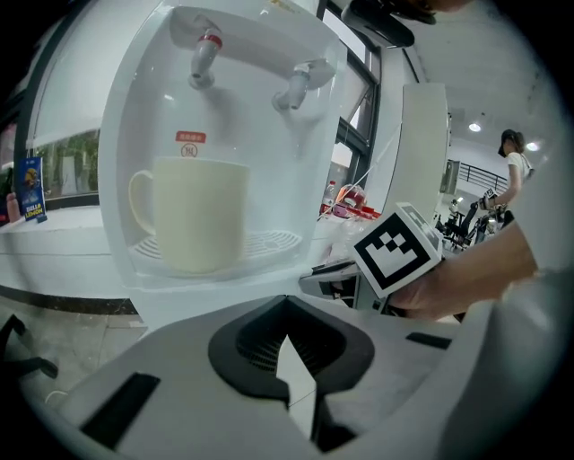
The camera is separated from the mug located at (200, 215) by 82 millimeters.
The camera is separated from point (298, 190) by 215 millimeters.
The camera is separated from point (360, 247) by 124 millimeters.
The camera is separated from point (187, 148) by 123 millimeters.
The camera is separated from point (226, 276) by 173 millimeters.
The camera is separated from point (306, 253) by 254 millimeters.
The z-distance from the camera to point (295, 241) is 215 millimeters.
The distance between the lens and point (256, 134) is 157 millimeters.
